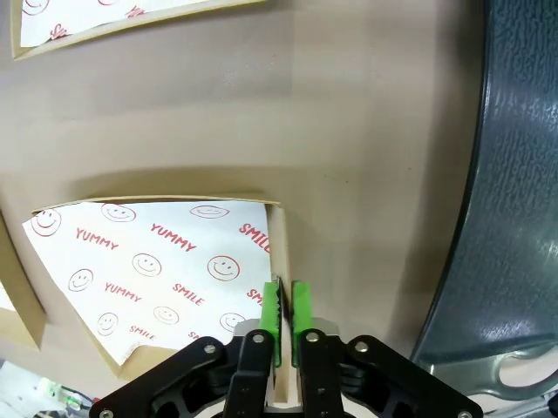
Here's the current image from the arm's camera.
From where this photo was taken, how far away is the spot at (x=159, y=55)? 11.6 centimeters.
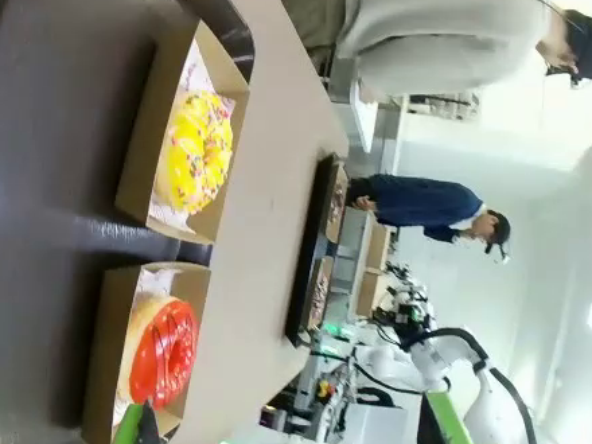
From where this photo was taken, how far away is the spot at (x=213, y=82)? 41.7 centimeters.
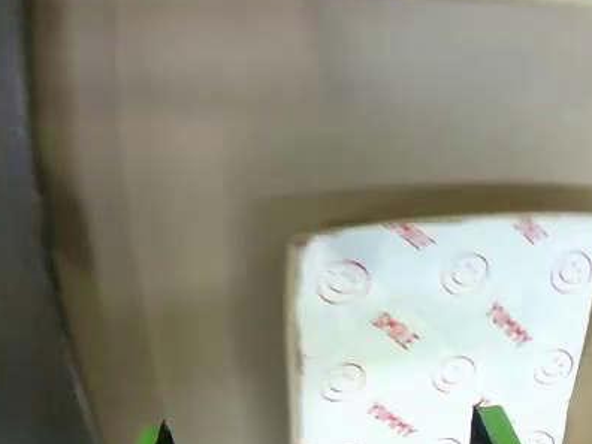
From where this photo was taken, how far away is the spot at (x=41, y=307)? 18.2 centimeters.
